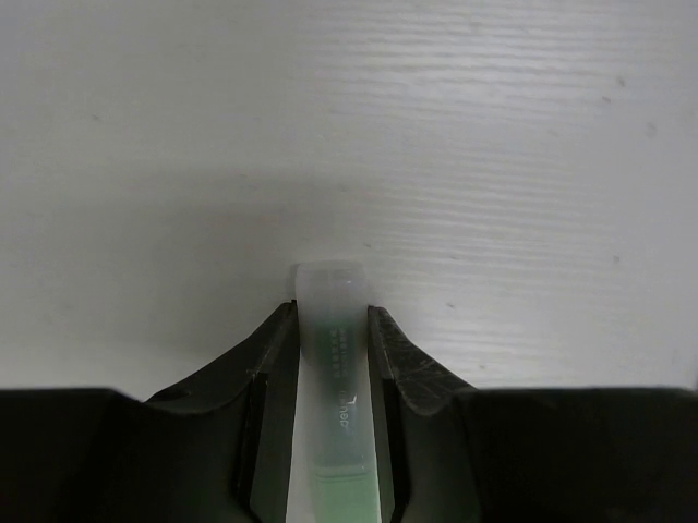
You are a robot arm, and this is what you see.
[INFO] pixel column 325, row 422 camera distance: 161 millimetres
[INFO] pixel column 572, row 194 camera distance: 142 millimetres
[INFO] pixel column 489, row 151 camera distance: 139 millimetres
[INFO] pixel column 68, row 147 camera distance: 138 millimetres
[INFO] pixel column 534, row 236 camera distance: 146 millimetres
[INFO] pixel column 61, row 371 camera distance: 160 millimetres
